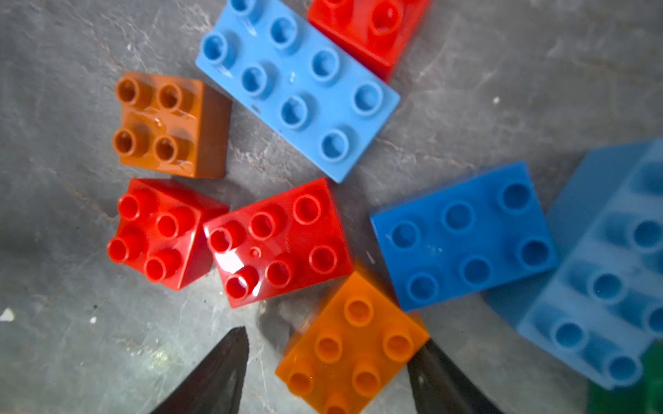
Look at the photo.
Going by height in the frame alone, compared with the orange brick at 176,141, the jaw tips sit lower.
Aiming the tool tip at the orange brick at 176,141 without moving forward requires 5.1 cm to the left and 7.1 cm up.
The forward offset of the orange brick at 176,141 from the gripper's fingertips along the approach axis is 1.6 cm.
